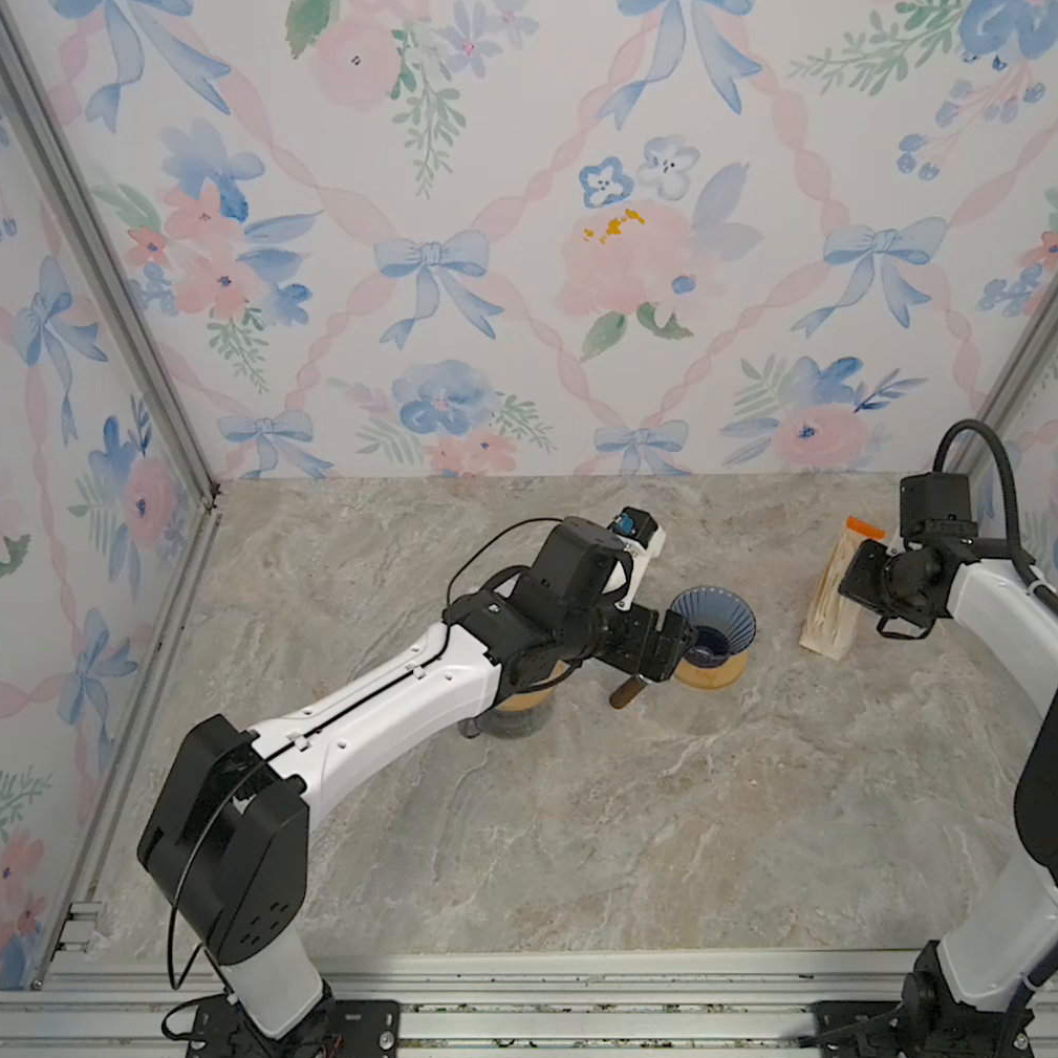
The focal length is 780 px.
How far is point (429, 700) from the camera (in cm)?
53.4
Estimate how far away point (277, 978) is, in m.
0.582
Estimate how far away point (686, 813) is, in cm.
90.7
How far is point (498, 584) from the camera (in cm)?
66.0
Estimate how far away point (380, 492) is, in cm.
122.2
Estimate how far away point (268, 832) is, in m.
0.435
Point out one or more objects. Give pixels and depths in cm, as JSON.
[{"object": "aluminium base rail", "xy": [497, 1057], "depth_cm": 74.8}]
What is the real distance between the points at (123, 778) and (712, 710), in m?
0.728
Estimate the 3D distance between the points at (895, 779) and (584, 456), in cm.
62.4
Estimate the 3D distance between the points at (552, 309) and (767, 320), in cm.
28.9
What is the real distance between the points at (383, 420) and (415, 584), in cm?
25.9
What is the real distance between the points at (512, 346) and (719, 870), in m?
0.712
